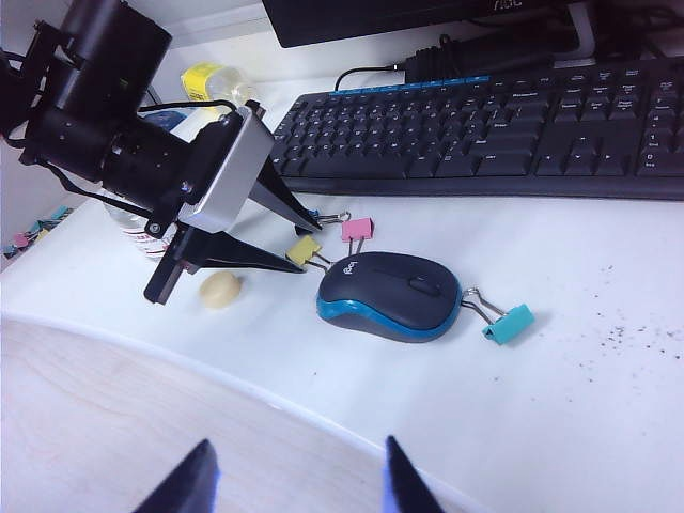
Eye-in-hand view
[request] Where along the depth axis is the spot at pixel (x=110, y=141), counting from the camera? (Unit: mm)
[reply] 294 millimeters
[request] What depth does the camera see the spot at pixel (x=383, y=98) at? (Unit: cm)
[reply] 49.1 centimeters
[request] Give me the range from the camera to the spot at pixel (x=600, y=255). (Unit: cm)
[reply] 30.3 centimeters
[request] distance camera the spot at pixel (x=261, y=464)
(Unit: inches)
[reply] 13.6 inches
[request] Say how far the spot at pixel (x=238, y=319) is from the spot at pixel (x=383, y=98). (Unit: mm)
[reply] 265 millimeters
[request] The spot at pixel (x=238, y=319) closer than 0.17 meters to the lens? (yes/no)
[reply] no
